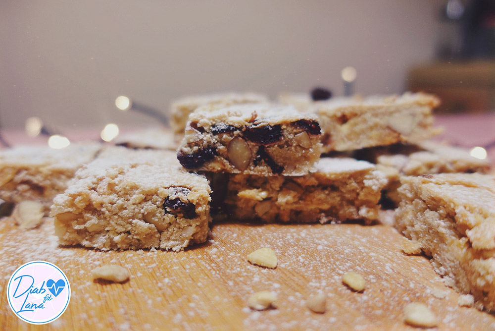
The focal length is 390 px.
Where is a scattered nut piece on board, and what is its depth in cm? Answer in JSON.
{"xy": [111, 273], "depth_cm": 10.0}
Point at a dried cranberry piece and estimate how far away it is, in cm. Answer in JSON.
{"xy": [263, 134], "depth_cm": 12.5}
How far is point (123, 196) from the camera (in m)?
0.114
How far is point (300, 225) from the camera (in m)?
0.135
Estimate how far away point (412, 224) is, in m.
0.122
